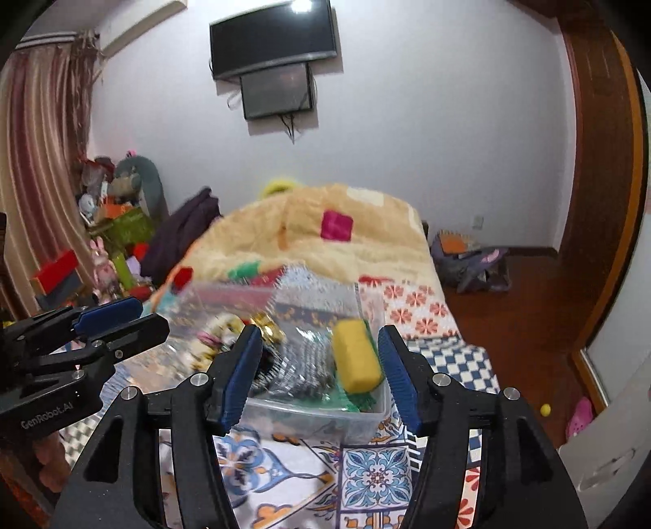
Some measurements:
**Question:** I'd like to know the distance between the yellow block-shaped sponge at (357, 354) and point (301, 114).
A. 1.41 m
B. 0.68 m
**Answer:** A

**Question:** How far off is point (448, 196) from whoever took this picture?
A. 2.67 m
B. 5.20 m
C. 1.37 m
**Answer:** C

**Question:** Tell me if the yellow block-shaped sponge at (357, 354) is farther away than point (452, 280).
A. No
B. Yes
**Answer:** A

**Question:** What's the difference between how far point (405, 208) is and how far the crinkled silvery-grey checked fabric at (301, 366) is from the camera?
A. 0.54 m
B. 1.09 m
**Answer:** A

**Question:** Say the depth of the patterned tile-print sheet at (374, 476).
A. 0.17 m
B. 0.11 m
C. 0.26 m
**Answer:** A

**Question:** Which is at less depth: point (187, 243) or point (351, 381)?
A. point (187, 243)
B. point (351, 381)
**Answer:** B

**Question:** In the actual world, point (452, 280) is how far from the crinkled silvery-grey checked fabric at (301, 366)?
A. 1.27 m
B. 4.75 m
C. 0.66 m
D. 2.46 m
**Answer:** A

